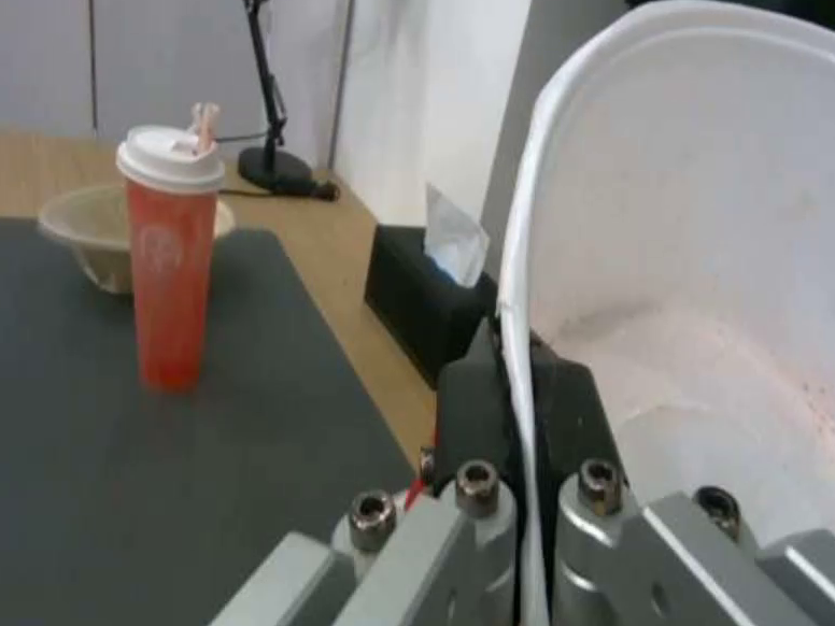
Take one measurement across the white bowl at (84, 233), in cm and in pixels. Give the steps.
Real size ≈ 10.4 cm
Edge pixels: (80, 189), (88, 277)
Apparent size = √((88 - 80)² + (277 - 189)²) = 88 px
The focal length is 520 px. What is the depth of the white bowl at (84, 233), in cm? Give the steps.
Distance = focal length · real size / apparent size = 520 · 10.4 / 88 = 61.5 cm
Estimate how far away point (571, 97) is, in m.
0.150
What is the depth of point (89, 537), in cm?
43.1
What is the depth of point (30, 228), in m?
0.703
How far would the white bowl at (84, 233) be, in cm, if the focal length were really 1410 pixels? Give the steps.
Distance = focal length · real size / apparent size = 1410 · 10.4 / 88 = 166.6 cm
